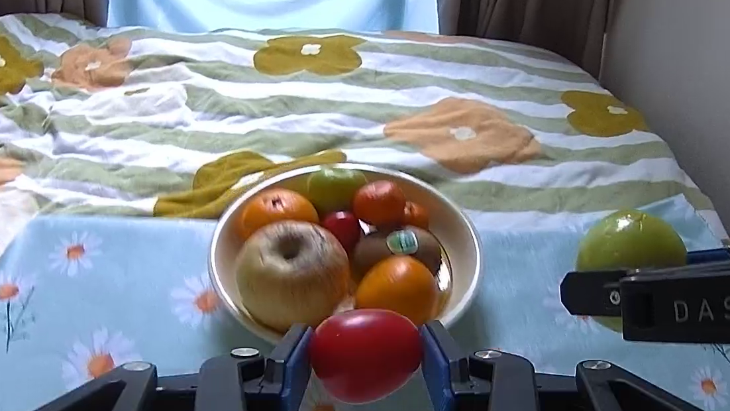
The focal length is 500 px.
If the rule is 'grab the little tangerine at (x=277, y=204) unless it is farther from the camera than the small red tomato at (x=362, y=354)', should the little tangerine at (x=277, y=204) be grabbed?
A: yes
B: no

B

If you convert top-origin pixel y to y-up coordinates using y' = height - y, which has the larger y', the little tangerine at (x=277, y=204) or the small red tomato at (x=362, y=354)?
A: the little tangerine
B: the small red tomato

A

